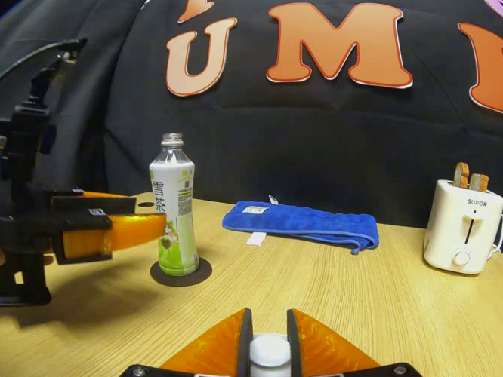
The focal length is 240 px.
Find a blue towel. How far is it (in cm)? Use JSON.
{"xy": [292, 221], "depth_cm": 48.1}
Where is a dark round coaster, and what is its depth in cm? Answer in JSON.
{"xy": [175, 281], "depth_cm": 28.7}
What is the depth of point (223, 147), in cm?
61.3
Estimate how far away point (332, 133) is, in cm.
49.1
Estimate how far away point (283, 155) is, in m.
0.557
